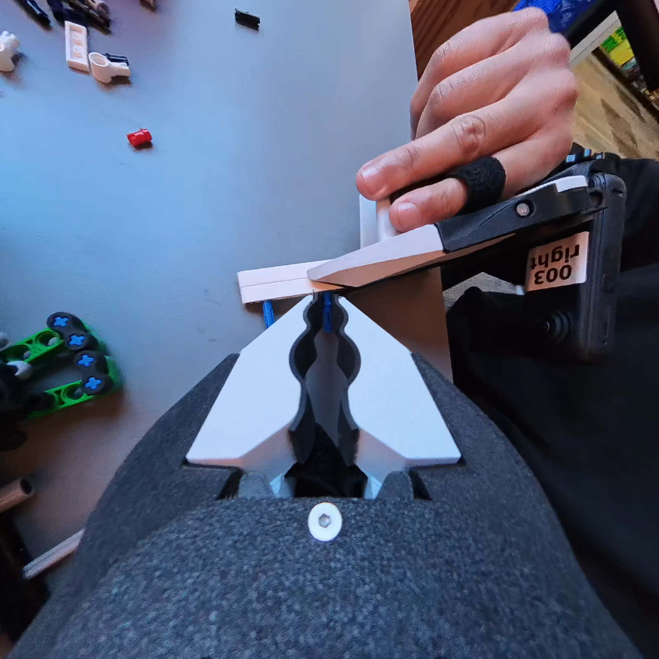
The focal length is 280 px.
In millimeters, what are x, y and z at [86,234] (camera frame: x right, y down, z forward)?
(-105, -41, 120)

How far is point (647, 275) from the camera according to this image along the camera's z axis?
25.1cm

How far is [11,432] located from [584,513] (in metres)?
0.326

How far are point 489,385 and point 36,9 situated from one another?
388 mm

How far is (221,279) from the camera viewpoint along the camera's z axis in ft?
0.463

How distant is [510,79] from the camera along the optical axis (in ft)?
0.426

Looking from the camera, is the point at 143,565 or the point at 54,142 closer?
the point at 143,565

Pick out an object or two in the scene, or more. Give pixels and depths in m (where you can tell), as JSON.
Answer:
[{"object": "long white beam", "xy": [276, 285], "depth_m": 0.139}, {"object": "smooth grey table", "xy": [221, 149], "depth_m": 0.158}, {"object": "small blue pin", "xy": [327, 315]}]

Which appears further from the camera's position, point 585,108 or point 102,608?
point 585,108

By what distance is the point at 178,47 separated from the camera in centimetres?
16.2

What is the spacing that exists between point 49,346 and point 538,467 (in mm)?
330

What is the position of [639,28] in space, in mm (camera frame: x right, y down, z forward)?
(354, -344, 316)

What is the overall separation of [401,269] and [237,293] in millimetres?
84

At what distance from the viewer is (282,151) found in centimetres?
17.8

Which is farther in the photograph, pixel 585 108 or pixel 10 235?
pixel 585 108

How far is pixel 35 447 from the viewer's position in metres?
0.098

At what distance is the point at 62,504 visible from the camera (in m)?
0.097

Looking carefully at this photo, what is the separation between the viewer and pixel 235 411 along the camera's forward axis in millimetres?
75
